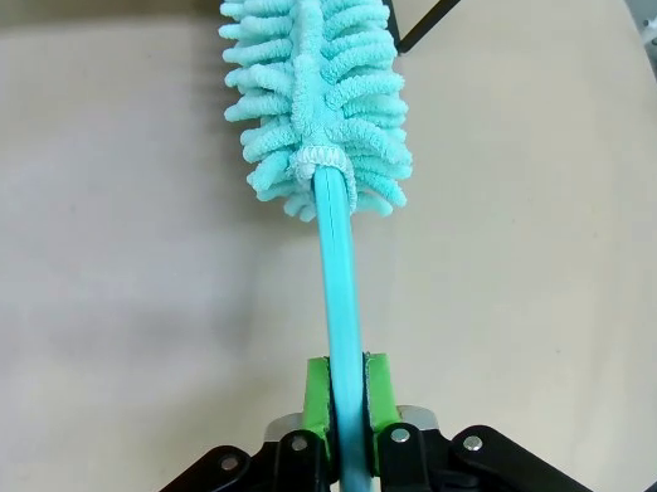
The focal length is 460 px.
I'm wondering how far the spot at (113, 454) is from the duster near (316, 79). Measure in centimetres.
19.5 centimetres
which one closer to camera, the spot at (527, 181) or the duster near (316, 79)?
the duster near (316, 79)
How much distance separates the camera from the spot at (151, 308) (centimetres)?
21.3 centimetres
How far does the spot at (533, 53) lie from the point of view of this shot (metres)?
0.348 metres
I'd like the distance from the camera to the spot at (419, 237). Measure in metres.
0.275 metres
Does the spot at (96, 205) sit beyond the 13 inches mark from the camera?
no
